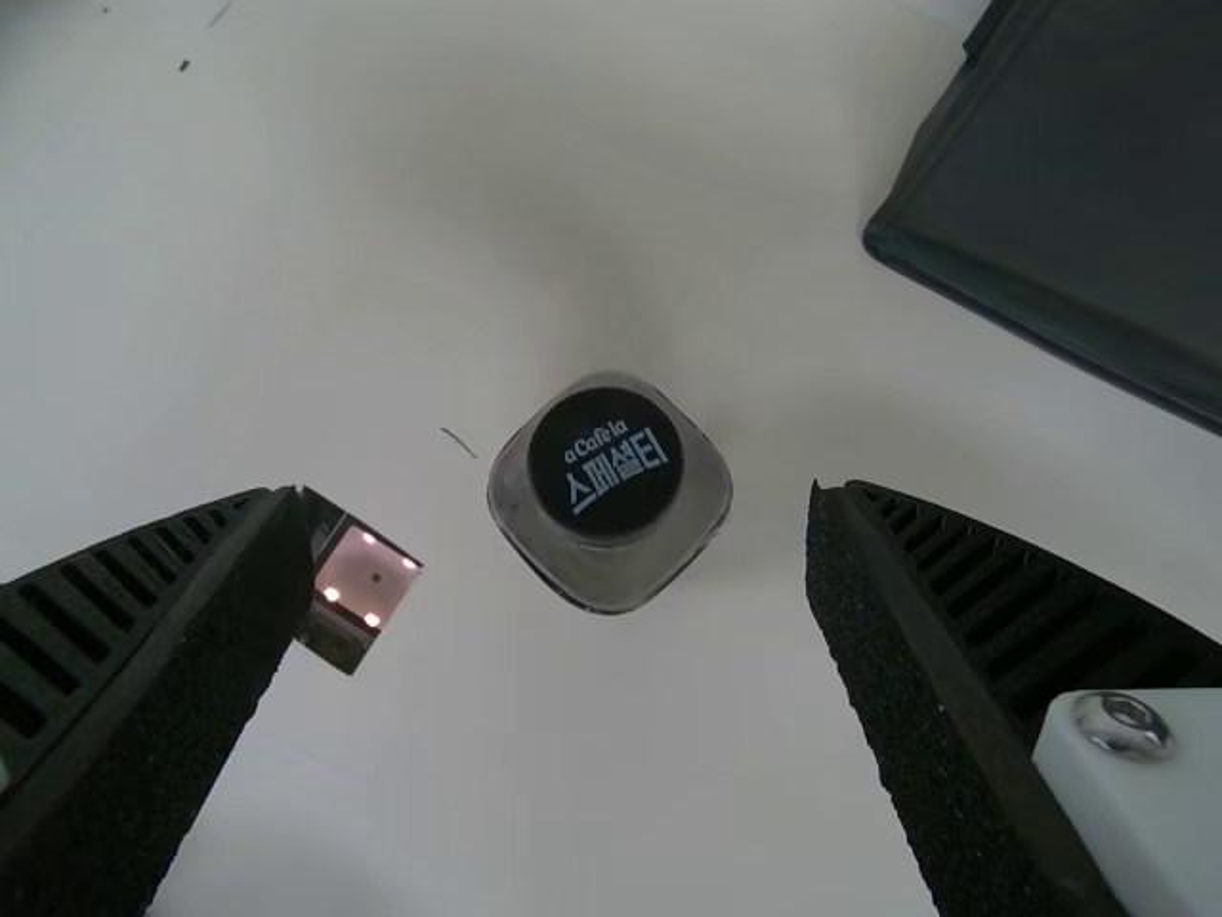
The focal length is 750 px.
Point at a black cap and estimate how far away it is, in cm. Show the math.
Location: (604, 457)
Edge pixels: (527, 463), (682, 463)
Span in the image = 682 - 527 = 155 px
Physical span ~ 3.8 cm
Distance = focal length * physical span / span in the image = 750 * 3.8 / 155 = 18.4 cm
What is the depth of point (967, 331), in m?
0.361
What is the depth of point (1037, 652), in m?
0.076
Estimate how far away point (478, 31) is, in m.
0.396
